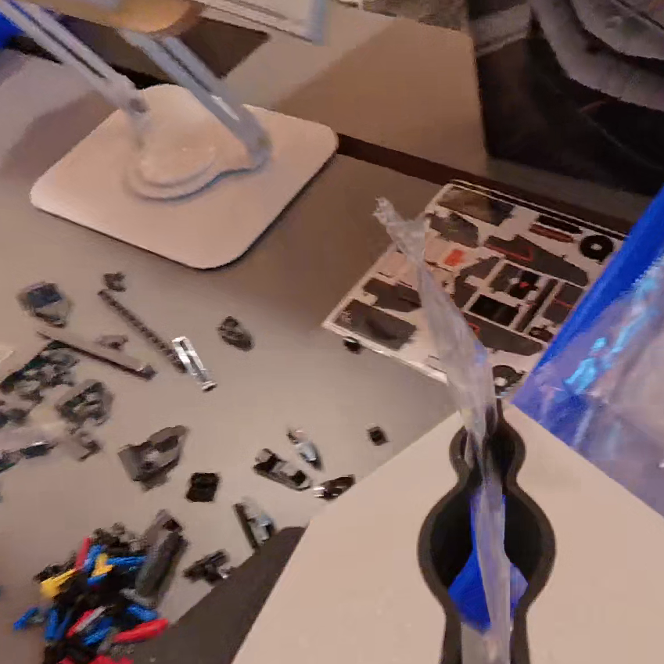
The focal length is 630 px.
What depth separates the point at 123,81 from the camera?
63.1 cm

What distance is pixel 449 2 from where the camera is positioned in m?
2.163

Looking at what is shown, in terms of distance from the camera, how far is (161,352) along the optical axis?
0.469 meters

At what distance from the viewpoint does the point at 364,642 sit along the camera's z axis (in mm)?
71

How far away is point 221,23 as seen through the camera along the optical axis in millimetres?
750

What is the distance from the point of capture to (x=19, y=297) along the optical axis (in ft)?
1.772

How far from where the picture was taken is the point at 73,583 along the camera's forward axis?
1.231ft

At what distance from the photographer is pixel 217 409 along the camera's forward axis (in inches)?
16.99

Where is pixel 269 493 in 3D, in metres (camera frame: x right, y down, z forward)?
(-0.034, 0.100, 0.377)

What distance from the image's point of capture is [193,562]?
356 millimetres
